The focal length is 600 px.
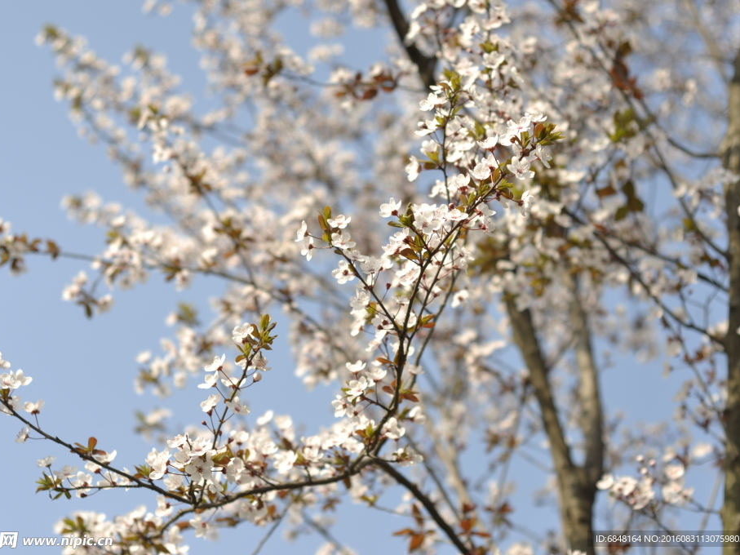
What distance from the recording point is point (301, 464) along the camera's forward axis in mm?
2257

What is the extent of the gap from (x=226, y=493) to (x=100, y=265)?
2027 millimetres

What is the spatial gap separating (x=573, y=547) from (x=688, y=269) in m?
1.72

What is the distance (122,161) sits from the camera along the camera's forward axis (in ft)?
18.9

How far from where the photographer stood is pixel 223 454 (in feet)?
6.36

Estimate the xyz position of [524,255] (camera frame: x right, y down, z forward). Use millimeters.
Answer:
(905, -127, 3552)

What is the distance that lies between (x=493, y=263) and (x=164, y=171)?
6.90 ft

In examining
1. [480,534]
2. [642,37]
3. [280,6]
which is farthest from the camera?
[642,37]

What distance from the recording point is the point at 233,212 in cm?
441

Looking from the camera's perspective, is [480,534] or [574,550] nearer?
[480,534]

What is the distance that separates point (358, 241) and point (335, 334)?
2.66 m

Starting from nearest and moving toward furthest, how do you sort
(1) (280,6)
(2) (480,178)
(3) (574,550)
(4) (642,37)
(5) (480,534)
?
1. (2) (480,178)
2. (5) (480,534)
3. (3) (574,550)
4. (1) (280,6)
5. (4) (642,37)

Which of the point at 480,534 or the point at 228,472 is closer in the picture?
the point at 228,472

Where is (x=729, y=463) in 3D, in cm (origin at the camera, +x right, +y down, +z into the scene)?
(180, 93, 305)

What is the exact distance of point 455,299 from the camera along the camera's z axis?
2459 mm

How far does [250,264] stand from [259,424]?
7.93 ft

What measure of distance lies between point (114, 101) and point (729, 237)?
5474 mm

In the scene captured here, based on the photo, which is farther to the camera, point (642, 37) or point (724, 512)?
point (642, 37)

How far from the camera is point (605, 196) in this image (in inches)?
133

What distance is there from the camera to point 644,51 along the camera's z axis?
772 cm

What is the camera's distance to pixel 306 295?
4.58m

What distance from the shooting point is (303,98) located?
5.87m

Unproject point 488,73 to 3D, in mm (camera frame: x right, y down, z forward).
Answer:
(512, -882, 2618)
